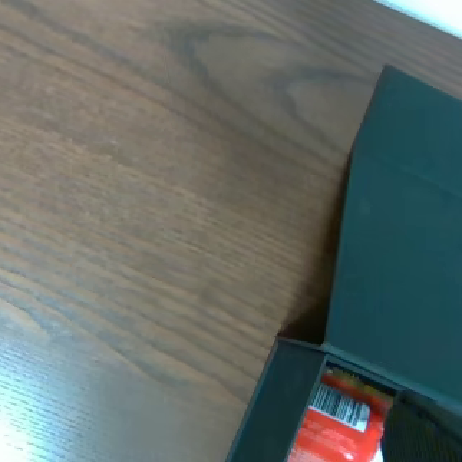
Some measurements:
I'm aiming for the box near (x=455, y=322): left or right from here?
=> I'd say right.
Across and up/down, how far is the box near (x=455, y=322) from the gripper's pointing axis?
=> Go 19.7 cm right and 11.1 cm down.
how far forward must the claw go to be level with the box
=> Looks like 19.3 cm.
